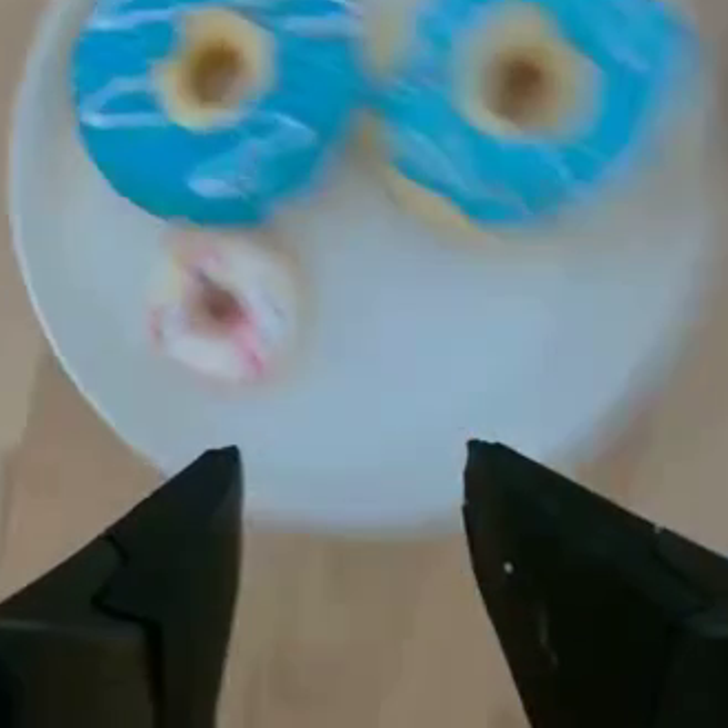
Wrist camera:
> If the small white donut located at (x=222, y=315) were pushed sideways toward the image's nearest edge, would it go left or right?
left
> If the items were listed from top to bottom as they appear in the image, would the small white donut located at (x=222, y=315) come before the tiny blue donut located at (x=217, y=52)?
no
